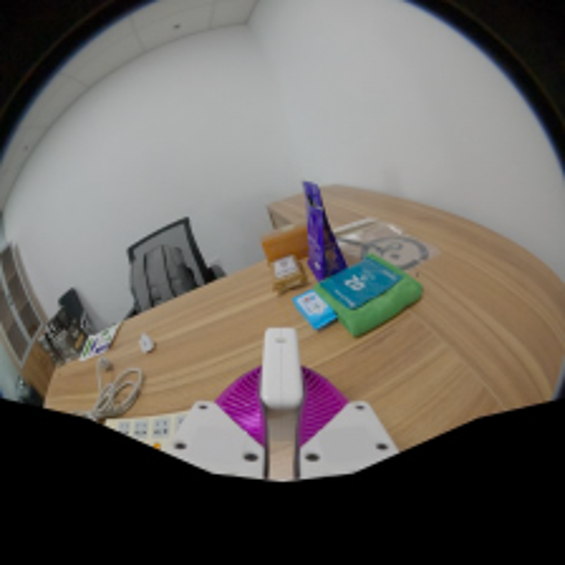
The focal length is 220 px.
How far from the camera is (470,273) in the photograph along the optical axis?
1.022 ft

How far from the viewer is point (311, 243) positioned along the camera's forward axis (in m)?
0.458

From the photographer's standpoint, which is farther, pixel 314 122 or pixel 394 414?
pixel 314 122

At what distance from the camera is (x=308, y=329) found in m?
0.344

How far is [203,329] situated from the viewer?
0.422 metres

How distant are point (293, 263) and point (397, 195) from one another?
675 millimetres

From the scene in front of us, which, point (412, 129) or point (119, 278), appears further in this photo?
point (119, 278)

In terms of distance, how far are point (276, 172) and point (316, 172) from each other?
31.3 centimetres

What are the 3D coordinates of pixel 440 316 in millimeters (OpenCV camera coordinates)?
(240, 53, 271)

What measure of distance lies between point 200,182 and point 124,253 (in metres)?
0.802

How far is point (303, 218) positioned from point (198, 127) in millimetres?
1149

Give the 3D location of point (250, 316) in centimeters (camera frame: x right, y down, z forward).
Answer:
(-6.1, 6.6, 41.5)

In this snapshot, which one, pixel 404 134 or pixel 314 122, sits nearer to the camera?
pixel 404 134

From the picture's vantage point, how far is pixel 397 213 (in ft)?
2.137

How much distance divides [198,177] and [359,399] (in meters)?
1.591

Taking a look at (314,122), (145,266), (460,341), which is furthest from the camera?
(314,122)

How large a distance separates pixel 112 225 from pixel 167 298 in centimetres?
99.9

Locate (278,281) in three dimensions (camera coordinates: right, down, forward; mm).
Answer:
(-8, -1, 436)

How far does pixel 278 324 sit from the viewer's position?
37.6cm

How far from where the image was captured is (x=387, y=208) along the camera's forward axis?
2.342 ft

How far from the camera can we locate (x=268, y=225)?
1.651m

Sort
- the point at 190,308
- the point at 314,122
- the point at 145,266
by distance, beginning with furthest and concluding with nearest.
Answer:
the point at 314,122, the point at 145,266, the point at 190,308

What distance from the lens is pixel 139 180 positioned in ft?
3.978
